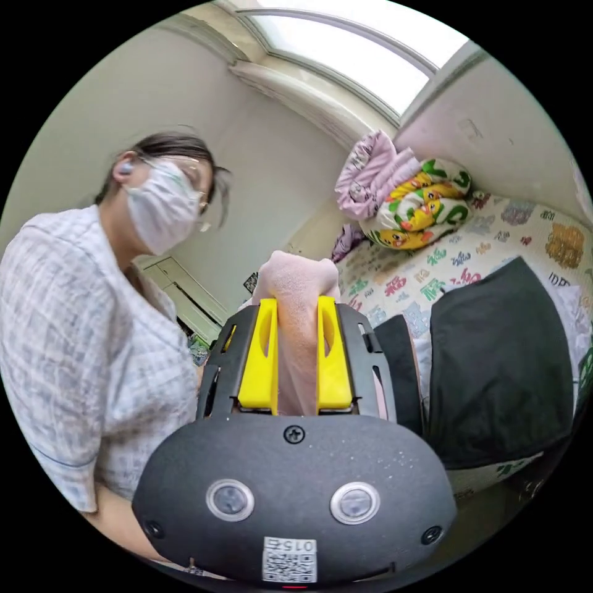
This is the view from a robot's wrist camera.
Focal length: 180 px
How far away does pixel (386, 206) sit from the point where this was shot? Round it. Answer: 69 cm
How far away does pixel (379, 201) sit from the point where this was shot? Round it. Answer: 71 cm
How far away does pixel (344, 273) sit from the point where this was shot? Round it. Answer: 145 cm
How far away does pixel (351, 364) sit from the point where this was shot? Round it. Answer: 7 cm
